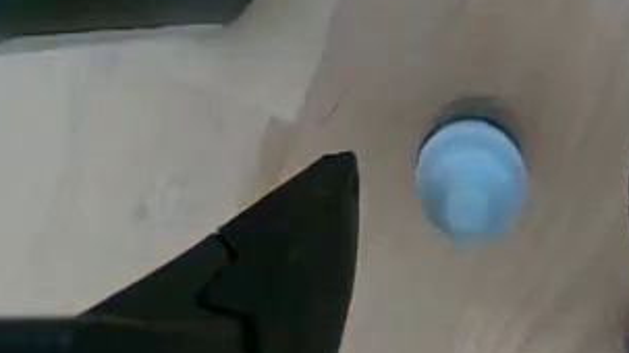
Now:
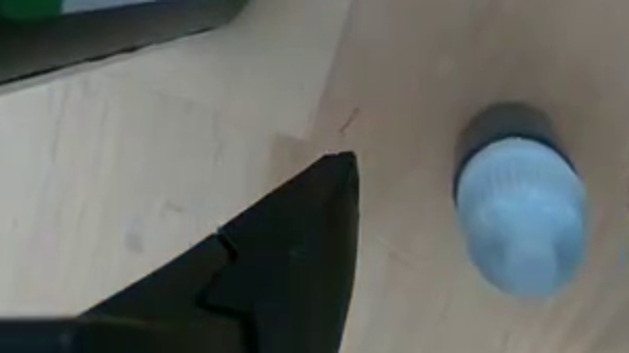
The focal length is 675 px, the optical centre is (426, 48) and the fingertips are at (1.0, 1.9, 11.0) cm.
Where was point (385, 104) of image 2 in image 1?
[366, 93]
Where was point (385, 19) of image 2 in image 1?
[368, 19]
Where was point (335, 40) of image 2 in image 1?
[324, 36]
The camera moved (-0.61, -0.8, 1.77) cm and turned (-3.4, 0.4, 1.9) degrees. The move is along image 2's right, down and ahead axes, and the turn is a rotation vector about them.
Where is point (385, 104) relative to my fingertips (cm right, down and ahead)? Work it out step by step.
Same point in image 1: (366, 93)
Lens distortion: small
Corrected for the turn = (366, 93) rotated by (3.4, -0.4, -1.9) degrees = (362, 55)
Disparity in y = 55 - 104 = -49 px
Pixels from centre = 55 - 48 = 7 px
Depth = (focal length * move down - pixels from centre * move ahead) / disparity = (675 * (-0.8) - 7 * 1.77) / (-49) = (-540 - 12.39) / (-49) = -552.39 / (-49) = 11.3 cm
Right of the camera = (x - centre x) * depth / focal length = (385 - 426) * 11.3 / 675 = -0.7 cm
Down from the camera = (y - centre y) * depth / focal length = (104 - 48) * 11.3 / 675 = 0.9 cm
Offset = (right, down, depth) - fingertips = (-0.7, 0.9, 11.3) - (1.0, 1.9, 11.0) = (-1.7, -1.0, 0.3) cm
Between the fingers? maybe
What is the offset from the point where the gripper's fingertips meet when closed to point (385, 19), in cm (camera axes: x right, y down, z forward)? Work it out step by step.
Same point in image 1: (368, 19)
Lens distortion: small
Corrected for the turn = (368, 19) rotated by (3.4, -0.4, -1.9) degrees = (361, -19)
Disparity in y = -19 - 19 = -38 px
Pixels from centre = -19 - 48 = -67 px
Depth = (focal length * move down - pixels from centre * move ahead) / disparity = (675 * (-0.8) - (-67) * 1.77) / (-38) = (-540 - (-118.59)) / (-38) = -421.41 / (-38) = 11.1 cm
Right of the camera = (x - centre x) * depth / focal length = (385 - 426) * 11.1 / 675 = -0.7 cm
Down from the camera = (y - centre y) * depth / focal length = (19 - 48) * 11.1 / 675 = -0.5 cm
Offset = (right, down, depth) - fingertips = (-0.7, -0.5, 11.1) - (1.0, 1.9, 11.0) = (-1.7, -2.4, 0.1) cm
Between the fingers? no
